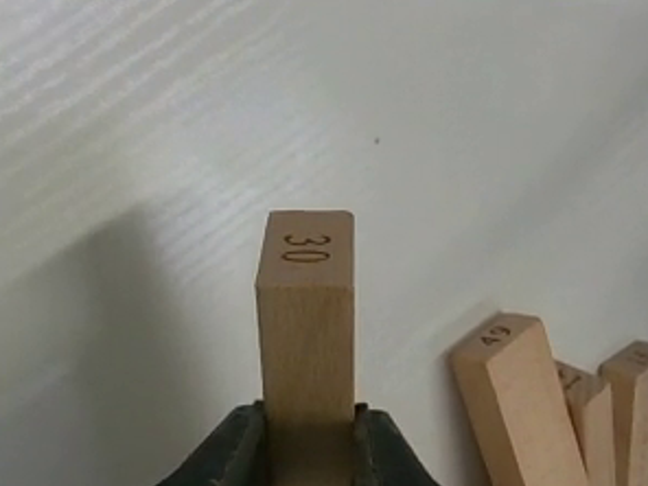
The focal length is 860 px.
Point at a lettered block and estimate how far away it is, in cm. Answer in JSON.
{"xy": [502, 364], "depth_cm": 23.1}
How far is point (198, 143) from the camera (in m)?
0.165
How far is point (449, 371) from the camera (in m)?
0.238
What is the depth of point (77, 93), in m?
0.147
